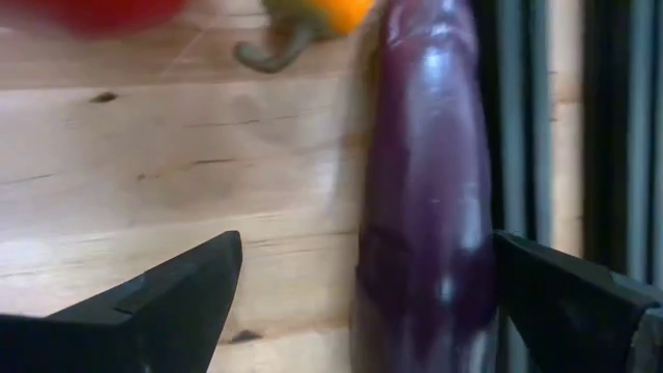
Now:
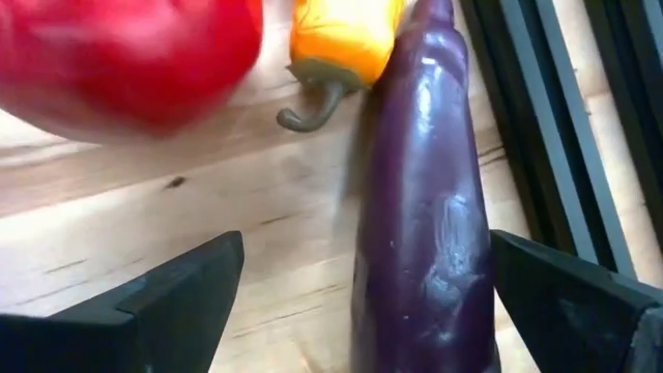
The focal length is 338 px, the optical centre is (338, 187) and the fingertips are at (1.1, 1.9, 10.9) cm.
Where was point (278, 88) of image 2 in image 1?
[242, 16]
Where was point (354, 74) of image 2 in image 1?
[326, 18]
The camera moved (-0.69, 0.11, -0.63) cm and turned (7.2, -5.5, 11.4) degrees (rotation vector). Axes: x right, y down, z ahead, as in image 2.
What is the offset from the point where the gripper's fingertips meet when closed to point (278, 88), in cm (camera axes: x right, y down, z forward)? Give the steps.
Match in image 1: (242, 16)
Lens distortion: small
With the camera's turn undone = (242, 16) rotated by (-7.2, 5.5, -11.4) degrees = (255, 87)
Parallax in x = 255 - 278 = -23 px
Pixels from centre = 255 - 338 = -83 px
Depth = (focal length * move right - pixels from centre * move ahead) / parallax = (338 * (-0.69) - (-83) * (-0.63)) / (-23) = (-233.22 - 52.29) / (-23) = -285.51 / (-23) = 12.4 cm
Right of the camera = (x - centre x) * depth / focal length = (278 - 338) * 12.4 / 338 = -2.2 cm
Down from the camera = (y - centre y) * depth / focal length = (88 - 187) * 12.4 / 338 = -3.6 cm
From the fingertips = (right, down, depth) - fingertips = (-2.2, -3.6, 12.4) - (1.1, 1.9, 10.9) = (-3.3, -5.5, 1.5) cm
Between the fingers? no
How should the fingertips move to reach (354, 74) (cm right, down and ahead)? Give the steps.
Match in image 1: (326, 18)
Lens distortion: small
With the camera's turn undone = (326, 18) rotated by (-7.2, 5.5, -11.4) degrees = (331, 71)
Parallax in x = 331 - 354 = -23 px
Pixels from centre = 331 - 338 = -7 px
Depth = (focal length * move right - pixels from centre * move ahead) / parallax = (338 * (-0.69) - (-7) * (-0.63)) / (-23) = (-233.22 - 4.41) / (-23) = -237.63 / (-23) = 10.3 cm
Right of the camera = (x - centre x) * depth / focal length = (354 - 338) * 10.3 / 338 = 0.5 cm
Down from the camera = (y - centre y) * depth / focal length = (74 - 187) * 10.3 / 338 = -3.4 cm
From the fingertips = (right, down, depth) - fingertips = (0.5, -3.4, 10.3) - (1.1, 1.9, 10.9) = (-0.6, -5.3, -0.6) cm
Between the fingers? no
